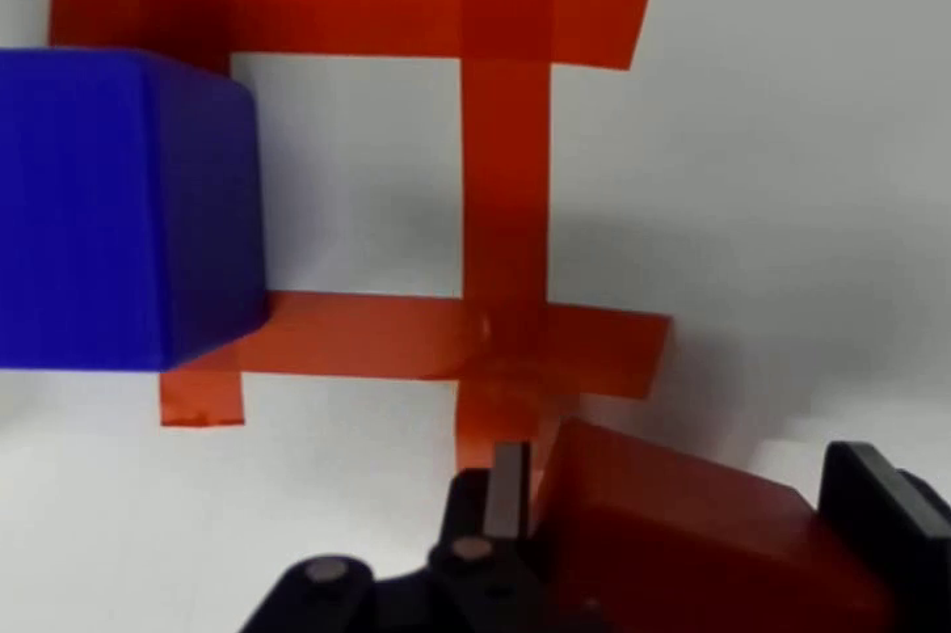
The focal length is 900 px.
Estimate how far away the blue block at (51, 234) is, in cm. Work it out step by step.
Actual size ~ 4.9 cm
Opposite edges: (50, 49), (53, 368)
Size in pixels = sqrt((53 - 50)**2 + (368 - 49)**2) = 319 px
Distance = focal length * actual size / size in pixels = 900 * 4.9 / 319 = 13.8 cm
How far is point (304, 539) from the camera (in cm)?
20.4
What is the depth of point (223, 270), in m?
0.166
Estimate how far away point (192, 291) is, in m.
0.152
